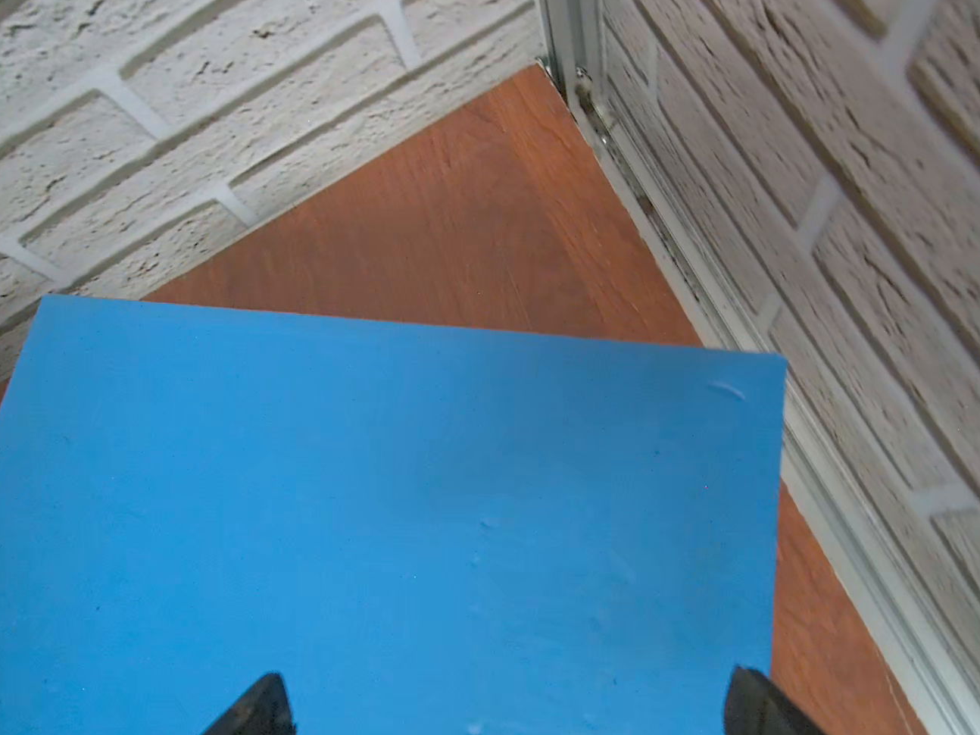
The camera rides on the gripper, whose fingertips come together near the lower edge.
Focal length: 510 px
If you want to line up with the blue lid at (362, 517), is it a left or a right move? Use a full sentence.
The lateral correction needed for the blue lid at (362, 517) is to the left.
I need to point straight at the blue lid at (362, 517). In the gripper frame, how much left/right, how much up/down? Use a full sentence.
To line the gripper up with the blue lid at (362, 517) in its own frame, it should move 2.2 inches to the left and 1.0 inches down.
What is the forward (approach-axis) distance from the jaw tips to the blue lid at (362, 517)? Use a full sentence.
The forward offset of the blue lid at (362, 517) from the gripper's fingertips along the approach axis is 3.3 inches.
